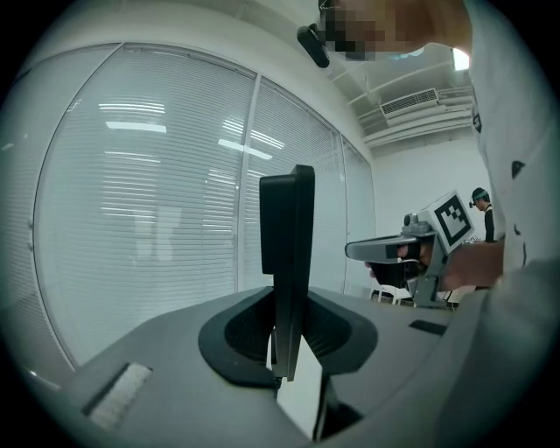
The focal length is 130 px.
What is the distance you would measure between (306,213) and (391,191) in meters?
2.412

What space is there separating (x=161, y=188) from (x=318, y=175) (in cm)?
101.8

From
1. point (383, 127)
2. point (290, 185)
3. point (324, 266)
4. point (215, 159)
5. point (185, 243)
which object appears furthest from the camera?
point (383, 127)

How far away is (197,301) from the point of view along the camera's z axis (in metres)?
0.501

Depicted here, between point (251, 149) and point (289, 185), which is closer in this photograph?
point (289, 185)

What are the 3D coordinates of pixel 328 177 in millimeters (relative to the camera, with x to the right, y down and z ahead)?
(423, -406, 1082)

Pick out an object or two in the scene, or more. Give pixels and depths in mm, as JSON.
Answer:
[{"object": "telephone handset", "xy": [289, 228], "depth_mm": 76}]

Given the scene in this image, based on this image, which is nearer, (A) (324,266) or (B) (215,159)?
(B) (215,159)

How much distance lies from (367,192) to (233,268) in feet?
6.204

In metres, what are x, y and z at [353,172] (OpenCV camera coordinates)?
(0.879, -0.606, 1.399)

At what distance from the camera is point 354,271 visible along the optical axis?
1332 mm

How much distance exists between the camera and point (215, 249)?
0.571 metres

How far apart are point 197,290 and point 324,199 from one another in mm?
1028

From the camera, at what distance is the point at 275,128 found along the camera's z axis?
0.776 meters

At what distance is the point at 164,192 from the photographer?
434 millimetres

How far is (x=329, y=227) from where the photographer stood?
1053 millimetres

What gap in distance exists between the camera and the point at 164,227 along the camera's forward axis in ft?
1.432

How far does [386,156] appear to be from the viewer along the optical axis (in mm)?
1748
